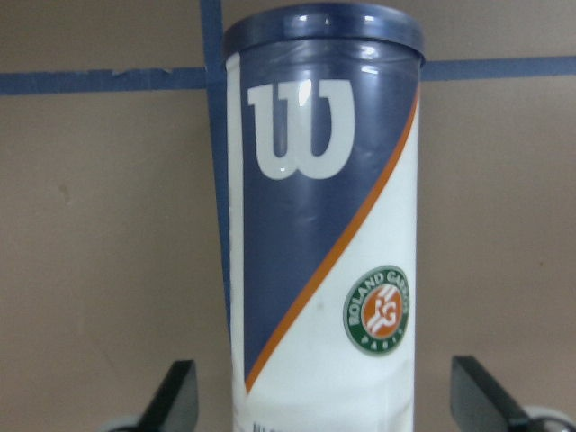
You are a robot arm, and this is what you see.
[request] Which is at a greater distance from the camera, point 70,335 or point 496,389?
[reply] Point 70,335
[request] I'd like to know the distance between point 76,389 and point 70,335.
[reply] 1.1 in
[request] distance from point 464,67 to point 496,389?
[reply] 6.4 in
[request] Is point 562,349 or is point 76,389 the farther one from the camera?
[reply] Point 562,349
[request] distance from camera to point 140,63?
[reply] 7.6 in
